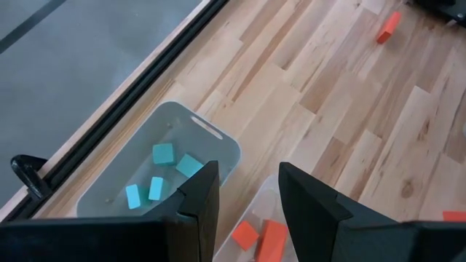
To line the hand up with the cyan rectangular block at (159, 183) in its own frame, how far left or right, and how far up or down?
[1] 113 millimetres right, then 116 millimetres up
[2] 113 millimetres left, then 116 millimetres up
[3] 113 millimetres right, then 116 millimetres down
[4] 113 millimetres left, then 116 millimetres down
4
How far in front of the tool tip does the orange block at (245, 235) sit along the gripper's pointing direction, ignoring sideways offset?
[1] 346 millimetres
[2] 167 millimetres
2
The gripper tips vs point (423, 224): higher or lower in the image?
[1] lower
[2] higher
2
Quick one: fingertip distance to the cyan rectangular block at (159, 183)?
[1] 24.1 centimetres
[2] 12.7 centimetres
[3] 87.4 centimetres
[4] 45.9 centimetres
1
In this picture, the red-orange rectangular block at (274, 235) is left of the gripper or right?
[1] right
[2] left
1
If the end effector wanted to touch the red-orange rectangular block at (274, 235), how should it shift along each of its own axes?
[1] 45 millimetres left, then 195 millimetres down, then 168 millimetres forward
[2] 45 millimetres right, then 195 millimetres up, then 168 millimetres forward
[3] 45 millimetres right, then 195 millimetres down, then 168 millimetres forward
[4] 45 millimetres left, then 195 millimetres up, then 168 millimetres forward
3
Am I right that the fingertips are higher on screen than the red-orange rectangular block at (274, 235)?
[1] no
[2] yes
2
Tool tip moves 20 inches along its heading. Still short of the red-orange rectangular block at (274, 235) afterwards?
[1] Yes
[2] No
2
